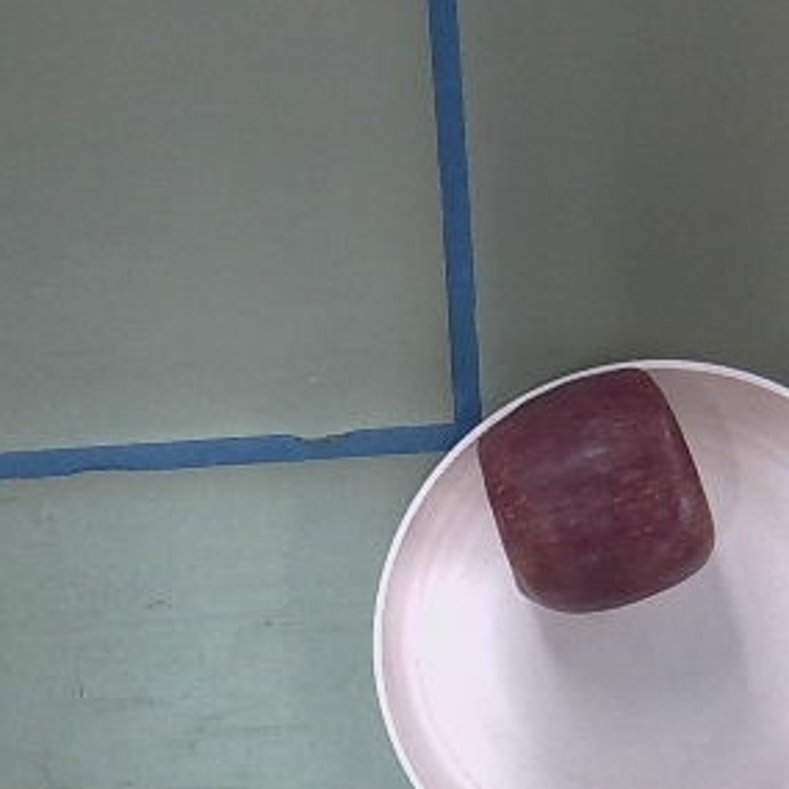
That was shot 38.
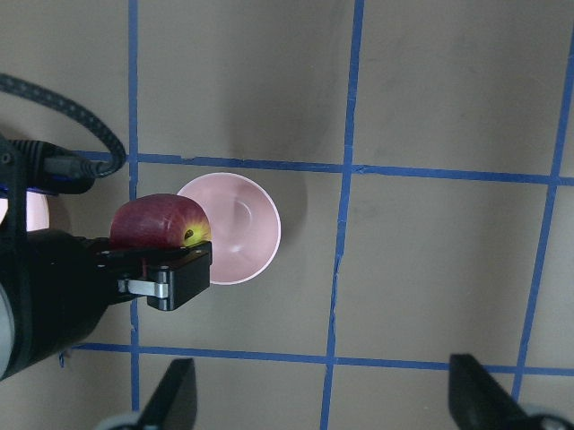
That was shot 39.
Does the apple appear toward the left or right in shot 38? Right.
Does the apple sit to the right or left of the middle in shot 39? Left.
